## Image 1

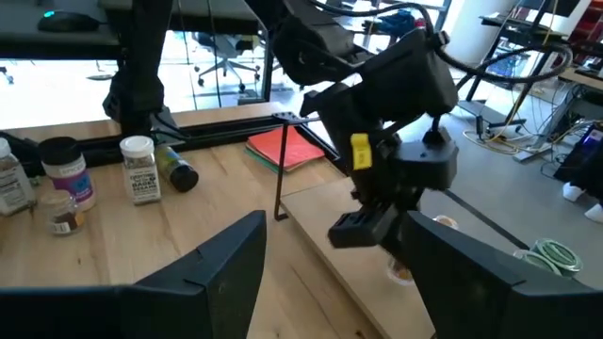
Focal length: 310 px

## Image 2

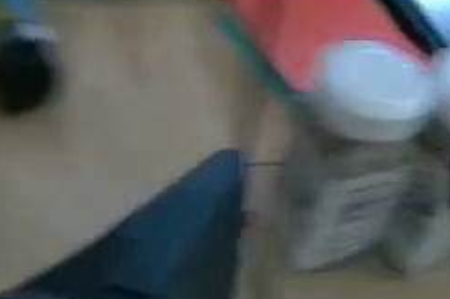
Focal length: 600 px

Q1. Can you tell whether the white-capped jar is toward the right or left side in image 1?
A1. Left

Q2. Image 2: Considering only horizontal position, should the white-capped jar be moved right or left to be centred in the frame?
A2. Left

